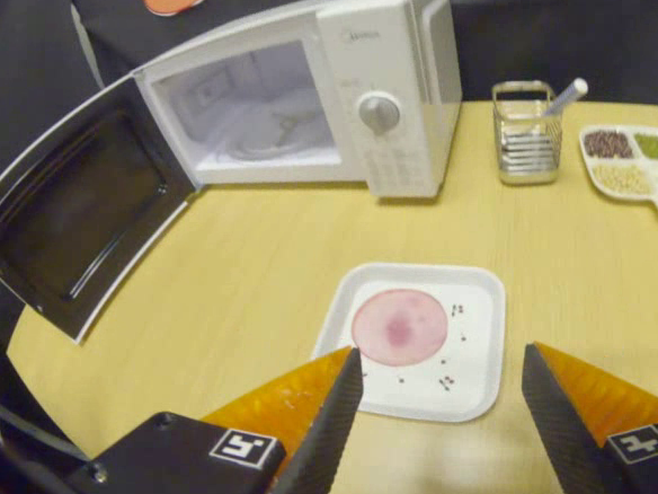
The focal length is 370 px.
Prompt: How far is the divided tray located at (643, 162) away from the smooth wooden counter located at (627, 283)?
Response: 0.204m.

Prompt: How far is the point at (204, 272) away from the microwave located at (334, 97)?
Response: 0.283m.

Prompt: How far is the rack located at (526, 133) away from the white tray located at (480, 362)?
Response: 0.294m.

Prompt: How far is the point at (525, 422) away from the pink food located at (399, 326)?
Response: 0.138m.

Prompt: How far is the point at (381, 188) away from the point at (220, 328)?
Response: 0.255m.

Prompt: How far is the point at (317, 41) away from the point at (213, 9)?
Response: 0.578m.

